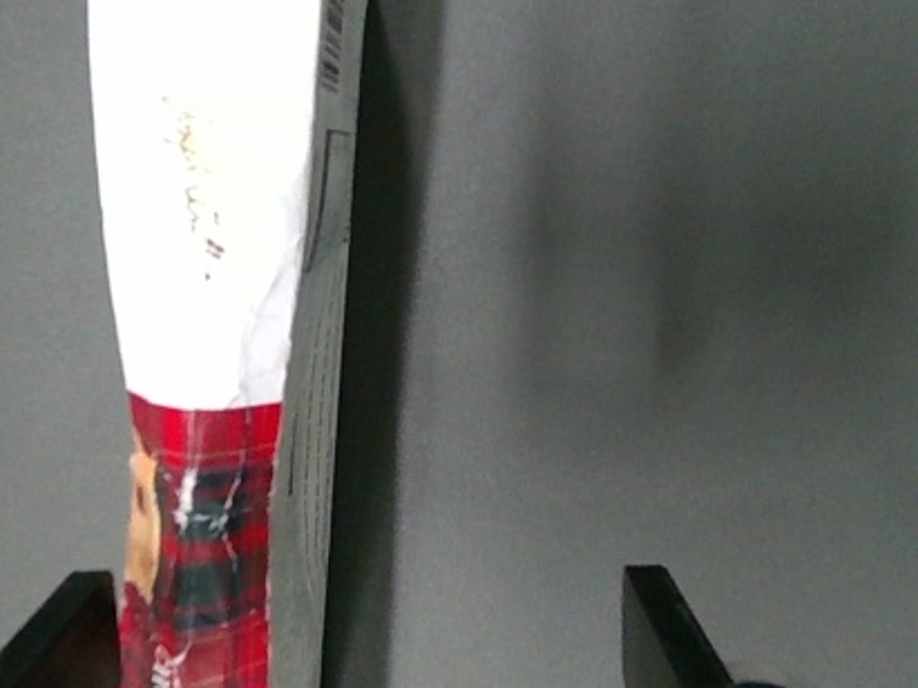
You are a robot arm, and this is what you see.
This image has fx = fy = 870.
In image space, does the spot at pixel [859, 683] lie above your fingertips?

no

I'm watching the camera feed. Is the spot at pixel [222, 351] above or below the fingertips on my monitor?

above

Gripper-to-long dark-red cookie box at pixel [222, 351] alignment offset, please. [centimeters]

left 2.4 cm, up 4.3 cm

